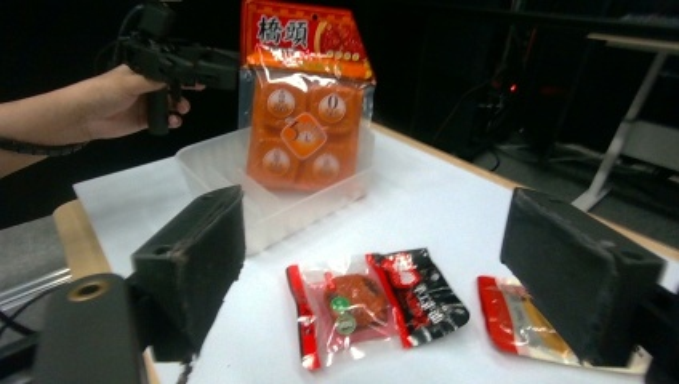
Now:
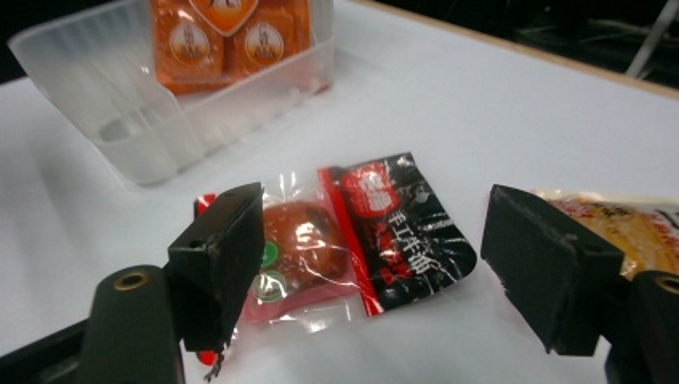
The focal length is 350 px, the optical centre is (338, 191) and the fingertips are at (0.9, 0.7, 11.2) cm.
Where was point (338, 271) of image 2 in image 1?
[384, 319]
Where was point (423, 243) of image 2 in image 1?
[437, 305]
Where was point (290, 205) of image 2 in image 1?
[351, 276]
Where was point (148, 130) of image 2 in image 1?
[252, 222]
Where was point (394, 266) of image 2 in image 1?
[419, 318]
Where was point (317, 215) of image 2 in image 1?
[369, 284]
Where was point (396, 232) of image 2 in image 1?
[419, 298]
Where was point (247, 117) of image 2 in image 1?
[311, 214]
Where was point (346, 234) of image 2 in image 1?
[389, 297]
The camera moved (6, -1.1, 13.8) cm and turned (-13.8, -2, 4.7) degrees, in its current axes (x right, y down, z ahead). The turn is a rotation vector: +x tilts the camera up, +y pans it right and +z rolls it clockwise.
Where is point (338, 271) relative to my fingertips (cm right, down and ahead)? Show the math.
In image 1: (384, 319)
Lens distortion: small
Corrected for the turn = (384, 319) rotated by (13.8, 2, -4.7) degrees = (400, 226)
Parallax in x = 400 − 338 = 62 px
Pixels from centre = 400 − 338 = 62 px
Depth = (focal length × move right − pixels from centre × move ahead) ÷ parallax = (350 × 6 − 62 × 13.8) ÷ 62 = (2100 − 855.6) ÷ 62 = 1244.4 ÷ 62 = 20.1 cm
Right of the camera = (x − centre x) × depth ÷ focal length = (338 − 338) × 20.1 ÷ 350 = 0.0 cm
Down from the camera = (y − centre y) × depth ÷ focal length = (271 − 191) × 20.1 ÷ 350 = 4.6 cm
From the fingertips = (right, down, depth) − fingertips = (0.0, 4.6, 20.1) − (0.9, 0.7, 11.2) = (-0.9, 3.9, 8.9) cm
Between the fingers? no
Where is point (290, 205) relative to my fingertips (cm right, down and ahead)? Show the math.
In image 1: (351, 276)
Lens distortion: small
Corrected for the turn = (351, 276) rotated by (13.8, 2, -4.7) degrees = (366, 188)
Parallax in x = 366 − 290 = 76 px
Pixels from centre = 366 − 338 = 28 px
Depth = (focal length × move right − pixels from centre × move ahead) ÷ parallax = (350 × 6 − 28 × 13.8) ÷ 76 = (2100 − 386.4) ÷ 76 = 1713.6 ÷ 76 = 22.5 cm
Right of the camera = (x − centre x) × depth ÷ focal length = (290 − 338) × 22.5 ÷ 350 = -3.1 cm
Down from the camera = (y − centre y) × depth ÷ focal length = (205 − 191) × 22.5 ÷ 350 = 0.9 cm
From the fingertips = (right, down, depth) − fingertips = (-3.1, 0.9, 22.5) − (0.9, 0.7, 11.2) = (-4.0, 0.2, 11.3) cm
Between the fingers? no
